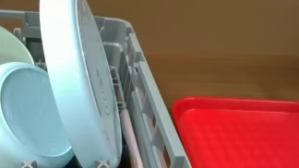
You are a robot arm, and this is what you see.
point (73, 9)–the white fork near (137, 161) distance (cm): 16
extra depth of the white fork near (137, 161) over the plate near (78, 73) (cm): 10
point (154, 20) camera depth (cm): 63
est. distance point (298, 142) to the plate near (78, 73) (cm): 36
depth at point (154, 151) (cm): 28
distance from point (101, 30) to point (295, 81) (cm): 41
